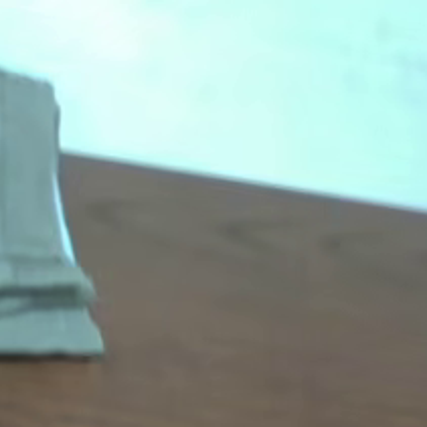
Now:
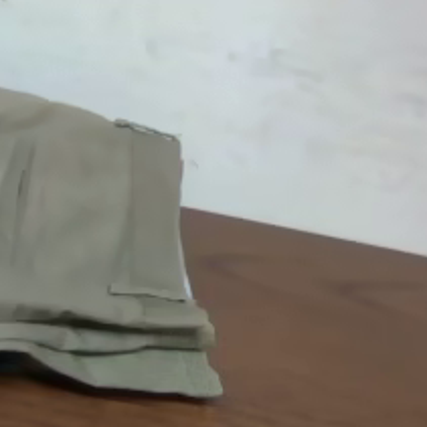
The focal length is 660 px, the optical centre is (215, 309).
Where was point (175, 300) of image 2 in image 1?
[49, 258]
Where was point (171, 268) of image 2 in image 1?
[46, 223]
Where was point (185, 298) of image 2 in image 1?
[62, 254]
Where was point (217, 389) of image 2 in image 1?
[99, 345]
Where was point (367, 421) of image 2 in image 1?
[251, 364]
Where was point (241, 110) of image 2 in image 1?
[119, 49]
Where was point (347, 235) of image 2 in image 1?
[236, 175]
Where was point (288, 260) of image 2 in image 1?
[176, 203]
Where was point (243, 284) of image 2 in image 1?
[130, 232]
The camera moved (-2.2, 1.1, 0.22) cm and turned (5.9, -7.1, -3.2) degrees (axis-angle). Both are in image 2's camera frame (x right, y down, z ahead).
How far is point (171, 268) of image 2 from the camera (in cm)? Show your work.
In image 1: (46, 223)
Lens distortion: small
Without the rotation = (46, 223) rotated by (-5.9, 7.1, 3.2) degrees = (135, 286)
Disparity in x = 135 - 171 = -36 px
Pixels from centre = 135 - 215 = -80 px
Depth = (focal length * move right - pixels from centre * move ahead) / disparity = (660 * (-2.2) - (-80) * 0.22) / (-36) = (-1452 - (-17.6)) / (-36) = -1434.4 / (-36) = 39.8 cm
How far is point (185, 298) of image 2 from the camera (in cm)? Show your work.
In image 1: (62, 254)
Lens distortion: small
Without the rotation = (62, 254) rotated by (-5.9, 7.1, 3.2) degrees = (148, 317)
Disparity in x = 148 - 185 = -37 px
Pixels from centre = 148 - 215 = -67 px
Depth = (focal length * move right - pixels from centre * move ahead) / disparity = (660 * (-2.2) - (-67) * 0.22) / (-37) = (-1452 - (-14.74)) / (-37) = -1437.26 / (-37) = 38.8 cm
